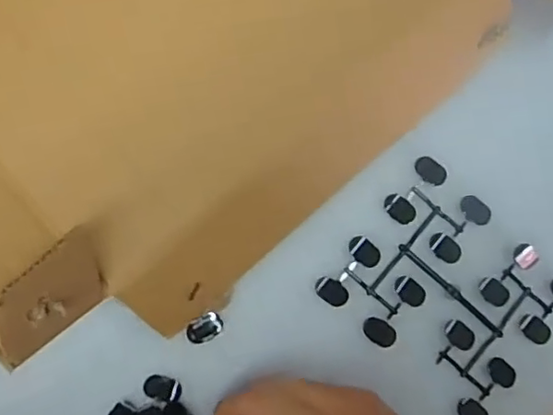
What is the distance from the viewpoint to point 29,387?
0.331 meters

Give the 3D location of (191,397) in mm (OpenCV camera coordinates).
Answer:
(-45, 102, 339)

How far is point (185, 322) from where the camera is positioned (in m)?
0.336

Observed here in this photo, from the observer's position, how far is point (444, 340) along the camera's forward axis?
13.79 inches

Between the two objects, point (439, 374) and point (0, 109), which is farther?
point (439, 374)

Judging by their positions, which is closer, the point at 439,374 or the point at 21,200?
the point at 21,200

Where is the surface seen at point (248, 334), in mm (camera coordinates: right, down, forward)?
(-15, 70, 346)

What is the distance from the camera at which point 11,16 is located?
0.331m

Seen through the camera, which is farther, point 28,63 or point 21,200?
point 28,63

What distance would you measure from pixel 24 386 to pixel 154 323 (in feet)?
0.248

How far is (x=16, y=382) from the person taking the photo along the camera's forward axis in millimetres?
330

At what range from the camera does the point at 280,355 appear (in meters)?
0.346

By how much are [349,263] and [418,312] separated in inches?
1.88

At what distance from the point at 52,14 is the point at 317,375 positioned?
0.788ft

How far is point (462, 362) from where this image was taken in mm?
351

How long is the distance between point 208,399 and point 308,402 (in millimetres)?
65

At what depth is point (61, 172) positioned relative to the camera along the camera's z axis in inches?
12.15

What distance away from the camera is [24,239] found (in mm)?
290

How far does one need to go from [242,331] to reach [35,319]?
0.122 m

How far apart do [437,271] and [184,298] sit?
141 millimetres

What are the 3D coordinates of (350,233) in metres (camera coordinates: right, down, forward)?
(0.042, 0.014, 0.352)
